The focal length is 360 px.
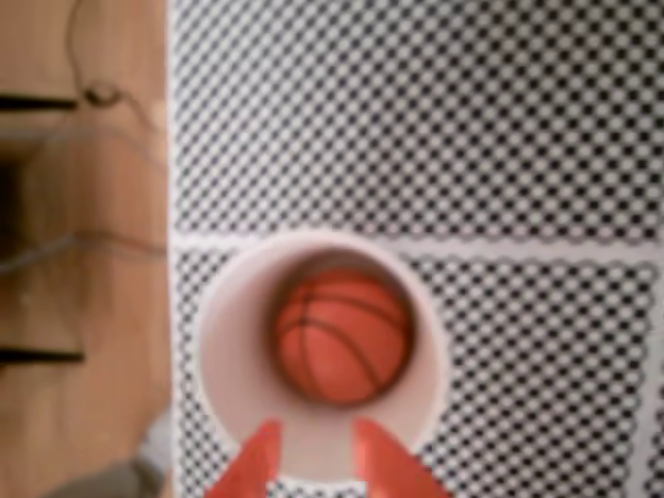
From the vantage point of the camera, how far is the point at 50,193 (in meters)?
0.855

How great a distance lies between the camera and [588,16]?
176 millimetres

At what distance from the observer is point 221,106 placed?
0.712 feet

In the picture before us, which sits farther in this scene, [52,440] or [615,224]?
[52,440]

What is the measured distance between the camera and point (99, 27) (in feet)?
2.595

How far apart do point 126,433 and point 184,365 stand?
2.716 feet

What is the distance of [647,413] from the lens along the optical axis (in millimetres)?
190

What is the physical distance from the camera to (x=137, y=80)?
78.0 centimetres

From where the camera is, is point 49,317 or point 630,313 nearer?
point 630,313

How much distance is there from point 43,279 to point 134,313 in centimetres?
26.8

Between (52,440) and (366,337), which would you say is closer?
(366,337)

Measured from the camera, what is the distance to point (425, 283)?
0.205 metres

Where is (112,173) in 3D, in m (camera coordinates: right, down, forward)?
(-0.489, -0.181, 0.813)

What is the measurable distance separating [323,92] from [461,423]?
0.676ft

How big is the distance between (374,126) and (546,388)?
174mm

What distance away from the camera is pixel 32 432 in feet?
3.077

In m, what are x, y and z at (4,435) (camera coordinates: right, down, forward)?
(-0.896, 0.500, 0.963)

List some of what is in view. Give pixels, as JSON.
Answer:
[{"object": "cup", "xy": [233, 349]}, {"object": "ball", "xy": [340, 334]}]
